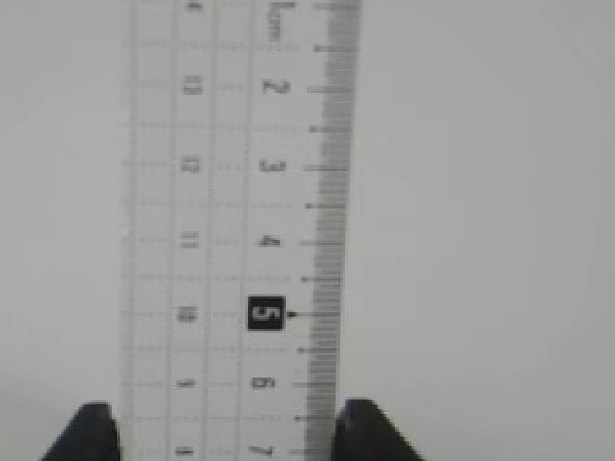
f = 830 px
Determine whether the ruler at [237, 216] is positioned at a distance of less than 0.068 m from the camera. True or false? False
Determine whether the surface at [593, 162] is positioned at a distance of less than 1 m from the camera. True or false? True
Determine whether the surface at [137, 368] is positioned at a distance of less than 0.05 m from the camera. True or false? False
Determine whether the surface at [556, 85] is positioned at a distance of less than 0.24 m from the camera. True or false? False
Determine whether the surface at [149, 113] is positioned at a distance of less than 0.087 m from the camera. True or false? False
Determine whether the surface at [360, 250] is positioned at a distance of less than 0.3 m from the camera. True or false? False
